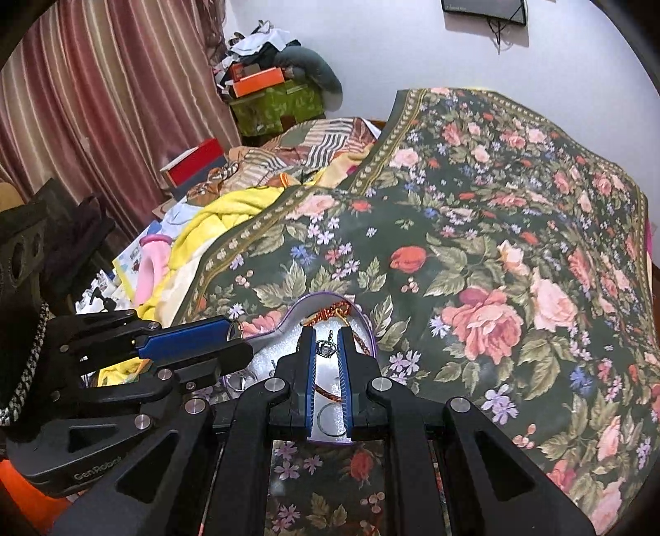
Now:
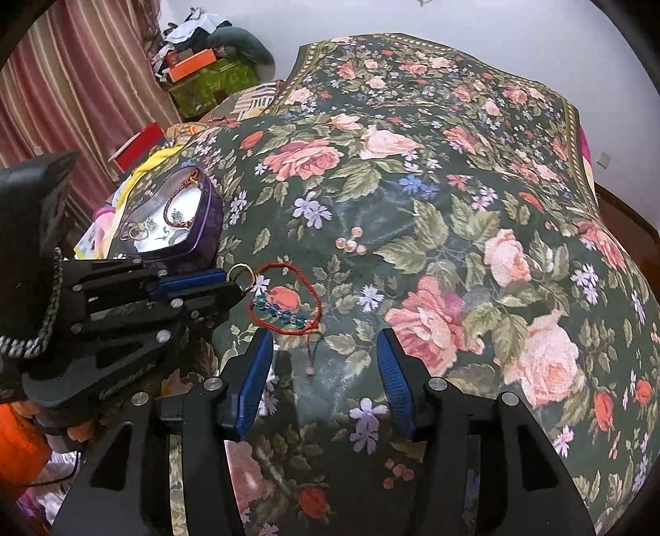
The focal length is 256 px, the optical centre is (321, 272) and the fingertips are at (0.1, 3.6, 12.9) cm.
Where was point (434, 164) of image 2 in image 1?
[585, 338]
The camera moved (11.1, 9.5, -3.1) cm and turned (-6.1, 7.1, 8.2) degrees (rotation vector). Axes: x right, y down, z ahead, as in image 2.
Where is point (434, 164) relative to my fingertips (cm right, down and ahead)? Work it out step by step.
Match in image 1: (585, 338)
Lens distortion: too large to triangulate
Estimated depth ≈ 17.2 cm
Right of the camera ≈ 8.7 cm
Down from the camera ≈ -8.4 cm
Offset = (right, down, depth) - fingertips = (8.7, -8.4, 17.2) - (0.1, 3.6, 12.9) = (8.6, -12.0, 4.3) cm
Is that point where the fingertips would close? no
